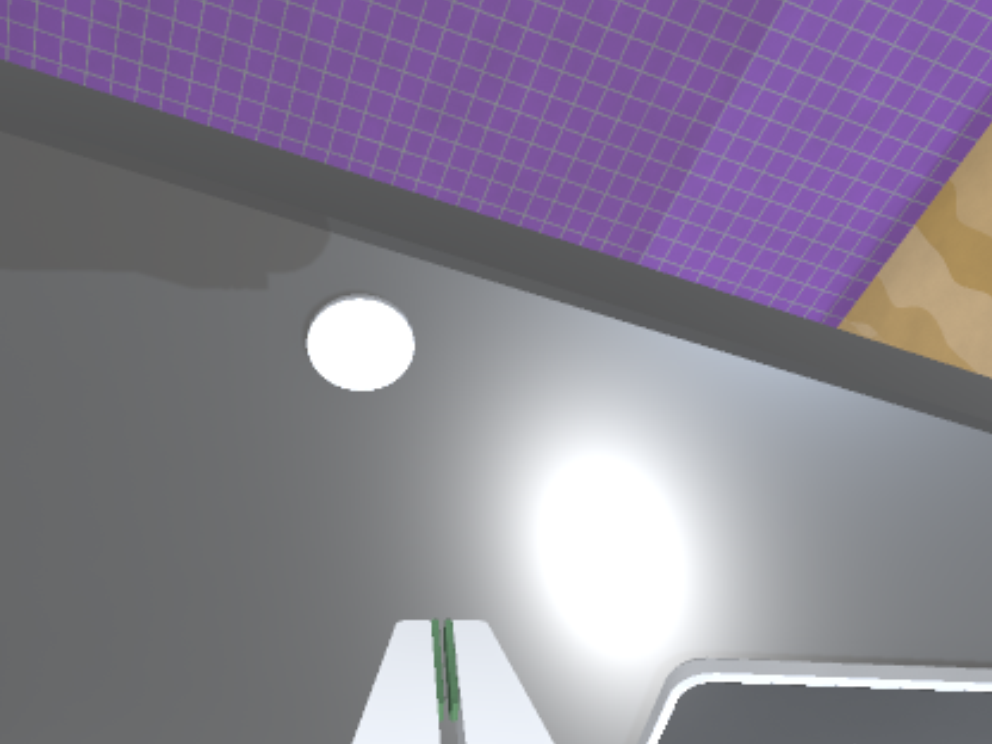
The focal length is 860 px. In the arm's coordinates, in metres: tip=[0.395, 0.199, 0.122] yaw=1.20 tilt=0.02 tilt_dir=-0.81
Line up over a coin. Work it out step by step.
Coin: at (361, 342)
Going straight down, the gripper lands at: (426, 386)
Gap right in the image: about -0.014 m
Gap up in the image: about 0.012 m
Image right, in the arm's axes = (cos(yaw), sin(yaw)) = (cos(1.20), sin(1.20)) = (0.362, 0.932)
Image up, in the arm's axes = (-sin(yaw), cos(yaw)) = (-0.932, 0.362)
Move = gap right * image right + gap up * image up = -0.014 * (0.362, 0.932) + 0.012 * (-0.932, 0.362) = (-0.016, -0.009) m
Goal = tip + move = (0.395, 0.199) + (-0.016, -0.009) = (0.379, 0.190) m
Length of the move = sqrt((-0.016)^2 + (-0.009)^2) = 0.018 m
Lined up already (within 0.02 m)? 0.018 < 0.02, so yes
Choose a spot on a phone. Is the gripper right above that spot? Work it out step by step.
Phone: at (883, 738)
Going straight down, the gripper lands at: (426, 386)
Gap right in the image: about 0.142 m
Gap up in the image: about -0.123 m
Image right, in the arm's axes = (cos(yaw), sin(yaw)) = (cos(1.20), sin(1.20)) = (0.362, 0.932)
Image up, in the arm's axes = (-sin(yaw), cos(yaw)) = (-0.932, 0.362)
Move = gap right * image right + gap up * image up = 0.142 * (0.362, 0.932) + (-0.123) * (-0.932, 0.362) = (0.166, 0.088) m
Goal = tip + move = (0.395, 0.199) + (0.166, 0.088) = (0.561, 0.287) m
Length of the move = sqrt(0.166^2 + 0.088^2) = 0.188 m
Lined up (within 0.02 m)? 0.188 >= 0.02, so no
